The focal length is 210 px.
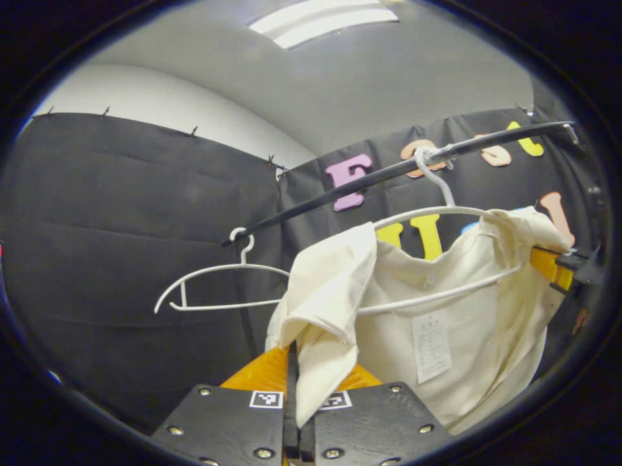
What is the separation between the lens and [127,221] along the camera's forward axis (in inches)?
23.38

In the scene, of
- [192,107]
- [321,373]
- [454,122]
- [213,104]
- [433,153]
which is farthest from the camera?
[213,104]

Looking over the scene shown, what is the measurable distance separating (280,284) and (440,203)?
923mm

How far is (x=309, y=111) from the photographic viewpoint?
208.9cm

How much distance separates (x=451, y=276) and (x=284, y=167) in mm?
1557

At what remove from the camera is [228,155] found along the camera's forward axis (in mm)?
1169

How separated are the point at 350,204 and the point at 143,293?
106.2 cm

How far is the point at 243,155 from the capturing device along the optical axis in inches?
50.06

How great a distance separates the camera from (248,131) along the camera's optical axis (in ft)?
5.888

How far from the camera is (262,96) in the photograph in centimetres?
180.6

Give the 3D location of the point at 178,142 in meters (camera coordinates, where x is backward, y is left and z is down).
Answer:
(-0.906, 0.752, -0.599)

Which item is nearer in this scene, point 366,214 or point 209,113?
point 366,214

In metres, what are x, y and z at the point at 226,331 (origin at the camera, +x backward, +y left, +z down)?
(-0.780, 0.376, 0.508)

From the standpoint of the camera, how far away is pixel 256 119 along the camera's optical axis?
1.965 metres

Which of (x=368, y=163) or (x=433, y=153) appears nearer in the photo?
(x=433, y=153)

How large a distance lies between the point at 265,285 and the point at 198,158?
35.09 inches

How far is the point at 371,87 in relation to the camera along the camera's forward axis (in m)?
1.661

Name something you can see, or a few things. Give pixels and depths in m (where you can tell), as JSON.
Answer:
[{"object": "cream shirt", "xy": [443, 310], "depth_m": 0.171}, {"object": "bare white hanger", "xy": [219, 285]}, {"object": "dark rail", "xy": [403, 169], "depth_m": 0.250}]
